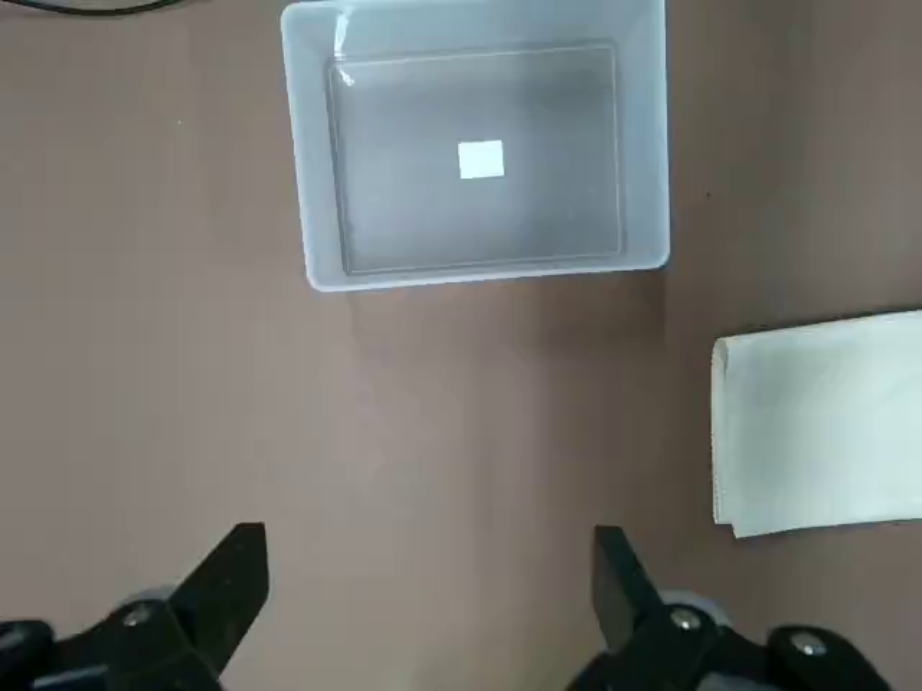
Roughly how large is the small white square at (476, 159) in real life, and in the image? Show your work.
Physical span ≈ 4.6 cm
Edge pixels: (458, 161), (503, 158)
Apparent span = √((503 − 458)² + (161 − 158)²) = 45 px
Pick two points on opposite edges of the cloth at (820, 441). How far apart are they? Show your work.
Physical span ≈ 22.5 cm
Edge pixels: (808, 327), (830, 525)
Apparent span = √((830 − 808)² + (525 − 327)²) = 199 px
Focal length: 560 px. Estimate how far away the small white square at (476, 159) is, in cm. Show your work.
Distance = focal length × physical span / apparent span = 560 × 4.6 / 45 = 57.2 cm
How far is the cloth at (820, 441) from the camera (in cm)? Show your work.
Distance = focal length × physical span / apparent span = 560 × 22.5 / 199 = 63.3 cm
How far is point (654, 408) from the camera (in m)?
0.613
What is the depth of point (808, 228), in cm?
58.7
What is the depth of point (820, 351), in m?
0.590
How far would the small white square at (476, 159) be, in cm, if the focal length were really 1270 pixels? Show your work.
Distance = focal length × physical span / apparent span = 1270 × 4.6 / 45 = 129.8 cm
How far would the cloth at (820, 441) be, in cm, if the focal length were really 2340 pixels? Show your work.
Distance = focal length × physical span / apparent span = 2340 × 22.5 / 199 = 264.6 cm
